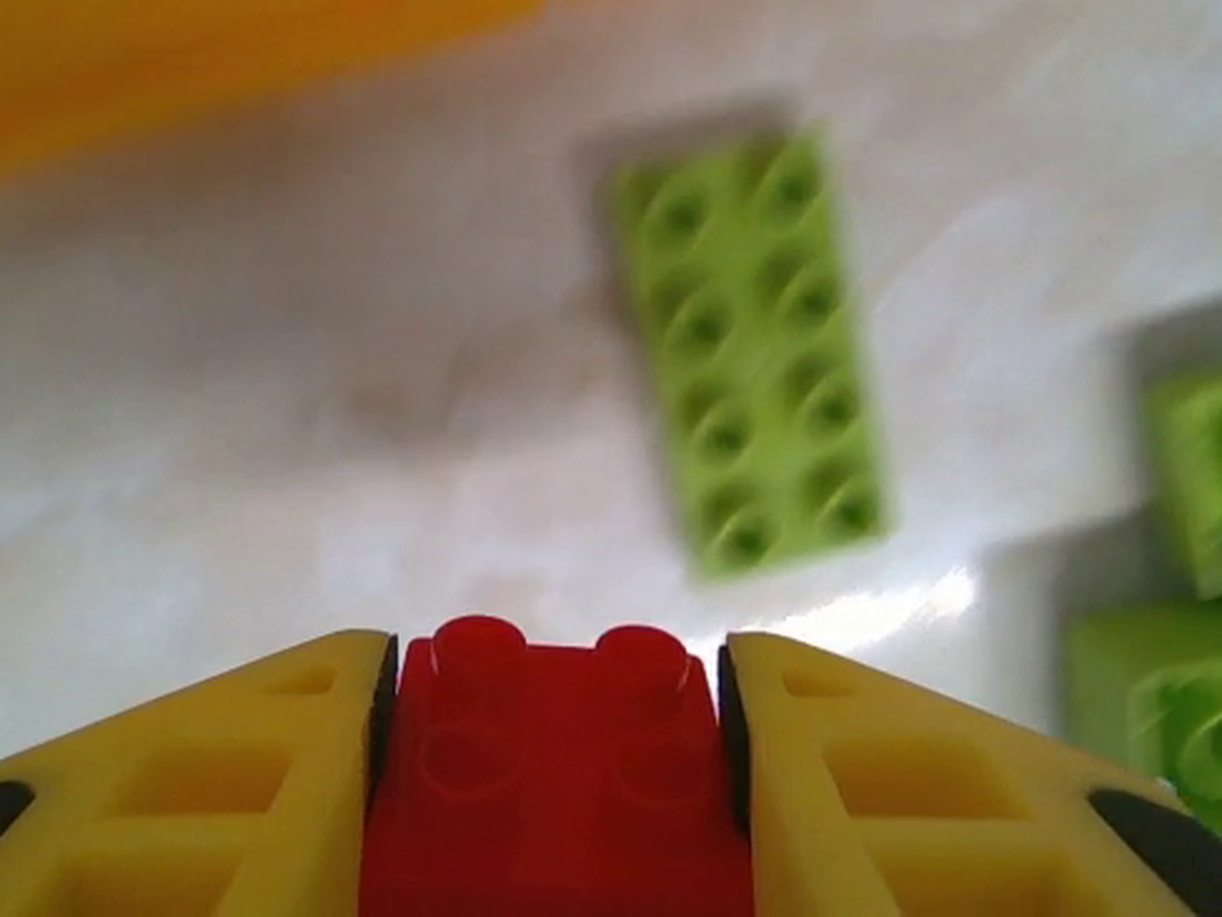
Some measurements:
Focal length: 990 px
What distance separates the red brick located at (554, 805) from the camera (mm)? 79 mm
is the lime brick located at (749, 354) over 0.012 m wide Yep
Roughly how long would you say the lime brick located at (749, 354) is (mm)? 62 mm
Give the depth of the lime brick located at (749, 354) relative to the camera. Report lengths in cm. 14.3 cm
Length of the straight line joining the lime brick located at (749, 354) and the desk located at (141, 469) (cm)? 9.3 cm
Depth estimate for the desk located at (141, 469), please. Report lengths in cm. 15.0 cm
